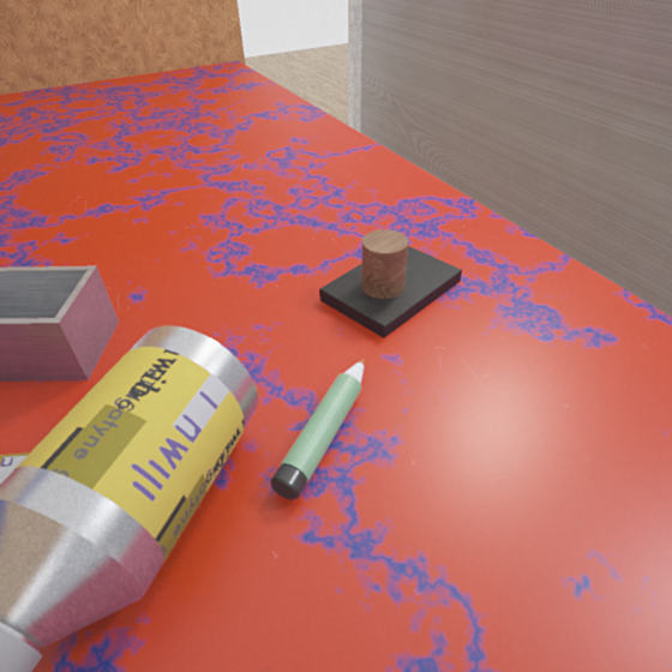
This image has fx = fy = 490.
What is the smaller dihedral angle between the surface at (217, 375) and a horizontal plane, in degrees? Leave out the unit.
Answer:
46
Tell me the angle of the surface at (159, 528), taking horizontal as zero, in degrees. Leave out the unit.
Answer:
77
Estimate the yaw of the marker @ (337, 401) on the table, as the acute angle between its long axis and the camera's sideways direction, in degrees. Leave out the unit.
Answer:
65
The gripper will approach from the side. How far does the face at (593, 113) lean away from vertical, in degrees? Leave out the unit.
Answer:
0
